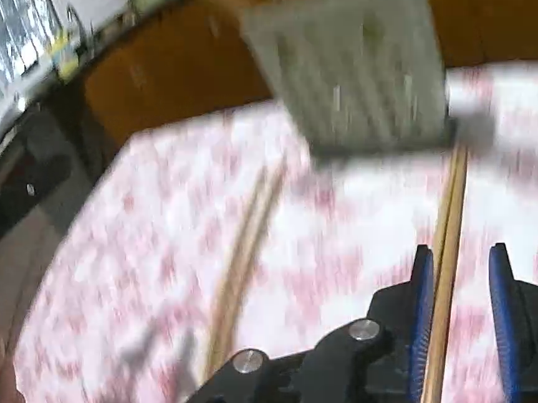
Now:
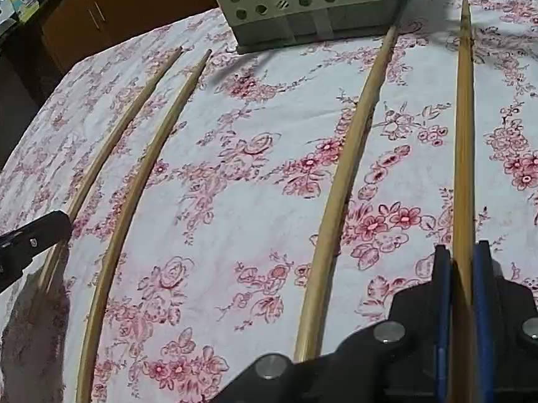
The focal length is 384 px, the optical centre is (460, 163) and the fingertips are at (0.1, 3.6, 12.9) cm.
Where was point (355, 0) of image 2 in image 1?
[413, 122]
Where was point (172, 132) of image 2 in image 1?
[265, 237]
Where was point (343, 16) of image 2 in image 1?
[404, 135]
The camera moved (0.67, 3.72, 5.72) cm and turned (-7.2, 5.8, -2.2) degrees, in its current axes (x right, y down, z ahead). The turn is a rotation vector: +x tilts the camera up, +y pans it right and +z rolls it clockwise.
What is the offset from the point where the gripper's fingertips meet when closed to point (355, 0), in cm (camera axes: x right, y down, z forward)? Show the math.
Same point in image 1: (413, 122)
Lens distortion: too large to triangulate
Depth ≈ 22.4 cm
Right of the camera ≈ -6.8 cm
Down from the camera ≈ -10.4 cm
Offset = (right, down, depth) - fingertips = (-6.8, -10.4, 22.4) - (0.1, 3.6, 12.9) = (-6.9, -14.0, 9.5) cm
Is that point where the fingertips would close? no
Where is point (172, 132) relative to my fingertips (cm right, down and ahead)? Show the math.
Same point in image 1: (265, 237)
Lens distortion: too large to triangulate
Depth ≈ 20.1 cm
Right of the camera ≈ -19.0 cm
Down from the camera ≈ -2.0 cm
Offset = (right, down, depth) - fingertips = (-19.0, -2.0, 20.1) - (0.1, 3.6, 12.9) = (-19.1, -5.6, 7.2) cm
Is that point where the fingertips would close? no
